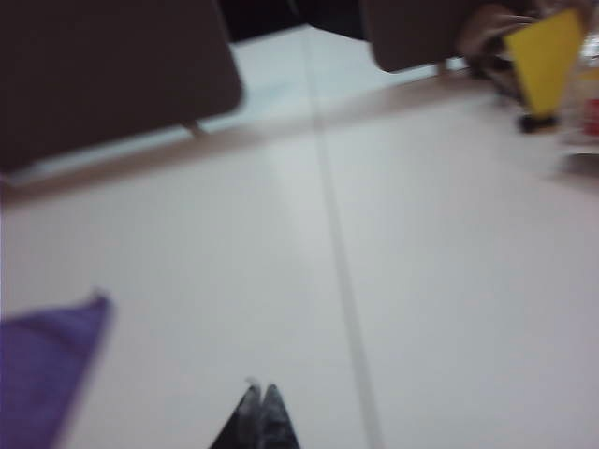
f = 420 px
Which of pixel <130, 267> or pixel <188, 68> is the shorter distance from the camera? Answer: Pixel <130, 267> sits closer.
closest to cam between pixel <423, 238> and pixel <548, 365>? Answer: Pixel <548, 365> is closer.
distance from camera to pixel <301, 48>? Answer: The camera is 106.4 centimeters from pixel <301, 48>.
Find which of pixel <317, 57> and pixel <279, 369> lies farther from the camera. Answer: Looks like pixel <317, 57>.
